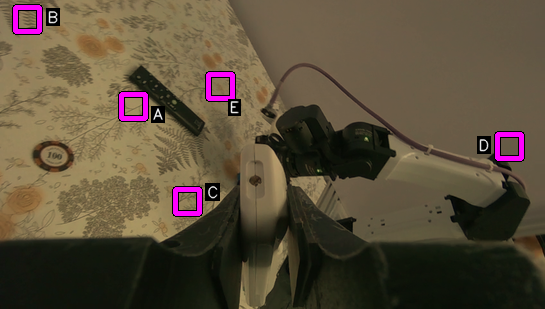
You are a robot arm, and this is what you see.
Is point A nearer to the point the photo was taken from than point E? Yes.
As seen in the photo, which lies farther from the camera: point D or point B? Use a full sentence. Between point D and point B, the object deeper in the scene is point D.
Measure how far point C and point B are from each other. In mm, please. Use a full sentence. Point B lies at a distance from point C of about 332 mm.
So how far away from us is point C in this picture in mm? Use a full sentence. From the viewpoint of this photo, point C is 466 mm away.
